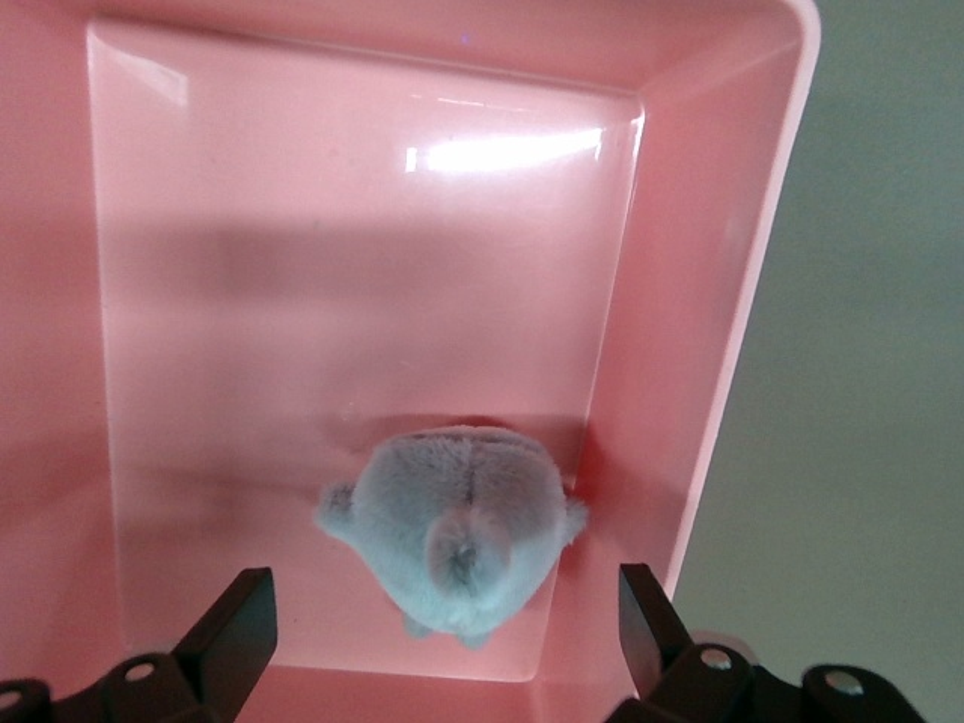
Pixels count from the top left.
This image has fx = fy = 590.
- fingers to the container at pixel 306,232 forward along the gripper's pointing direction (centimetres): 9
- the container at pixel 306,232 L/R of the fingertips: left
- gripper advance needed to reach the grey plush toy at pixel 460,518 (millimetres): 30
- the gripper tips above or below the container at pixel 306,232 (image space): below
